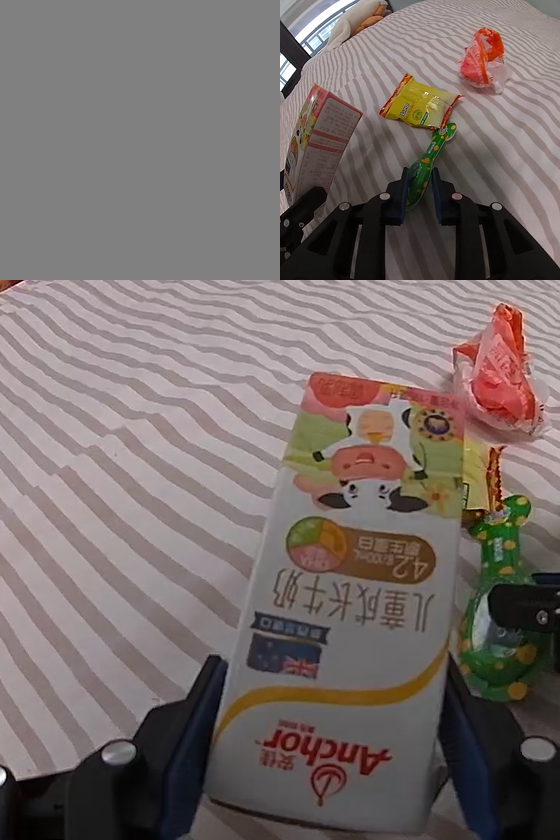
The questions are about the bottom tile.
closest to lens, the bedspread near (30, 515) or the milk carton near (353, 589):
The milk carton.
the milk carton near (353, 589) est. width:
47 millimetres.
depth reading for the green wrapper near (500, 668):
175 millimetres.
